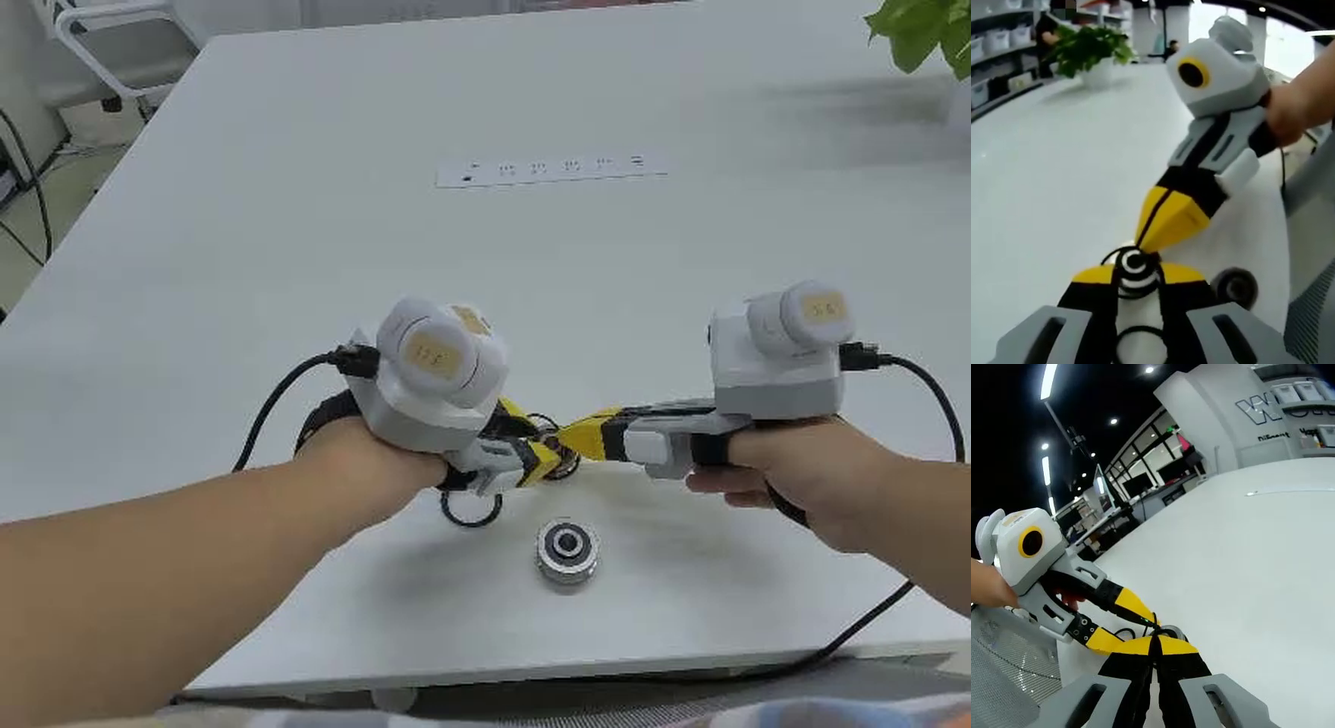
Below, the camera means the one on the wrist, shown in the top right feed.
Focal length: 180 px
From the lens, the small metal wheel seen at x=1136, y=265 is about 12 cm away.
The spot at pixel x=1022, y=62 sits 166 cm from the camera.
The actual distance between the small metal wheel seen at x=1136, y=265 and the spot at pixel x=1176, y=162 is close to 9 cm.
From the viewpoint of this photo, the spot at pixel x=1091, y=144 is 29 cm away.
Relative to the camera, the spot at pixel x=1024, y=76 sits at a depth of 158 cm.
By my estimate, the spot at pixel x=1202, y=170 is 12 cm from the camera.
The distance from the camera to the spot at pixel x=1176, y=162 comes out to 15 cm.
